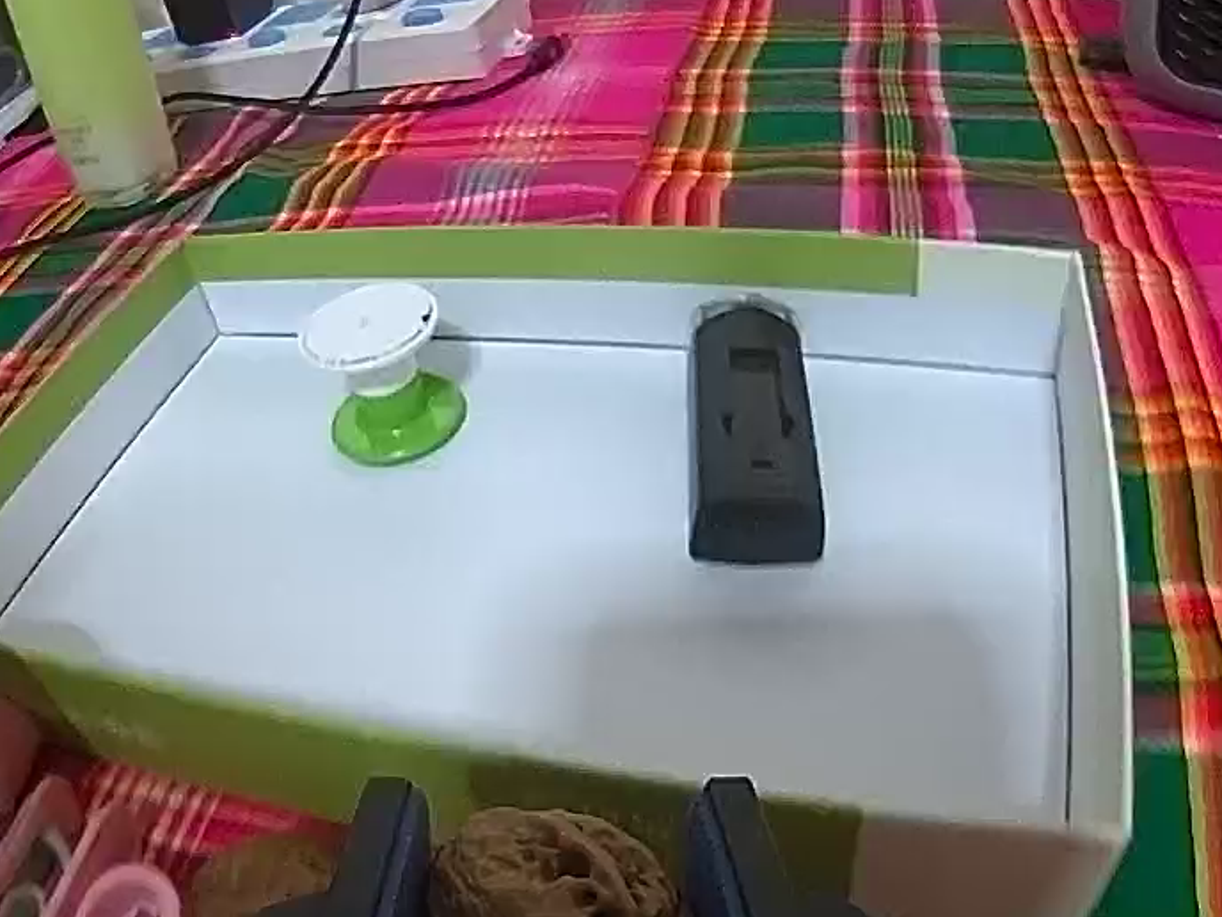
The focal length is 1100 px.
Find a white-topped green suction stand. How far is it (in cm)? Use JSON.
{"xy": [372, 334], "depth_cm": 24.2}
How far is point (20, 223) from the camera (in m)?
0.427
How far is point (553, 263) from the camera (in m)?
0.263
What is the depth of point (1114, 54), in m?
0.378
